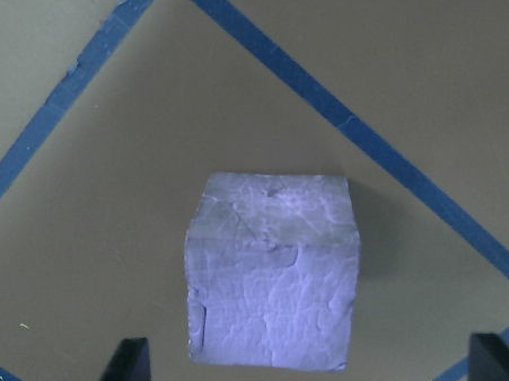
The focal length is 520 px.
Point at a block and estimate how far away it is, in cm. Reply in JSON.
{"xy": [273, 248], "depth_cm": 18.3}
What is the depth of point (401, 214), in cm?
24.2
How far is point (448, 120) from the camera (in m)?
0.223
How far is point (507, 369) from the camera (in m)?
0.123
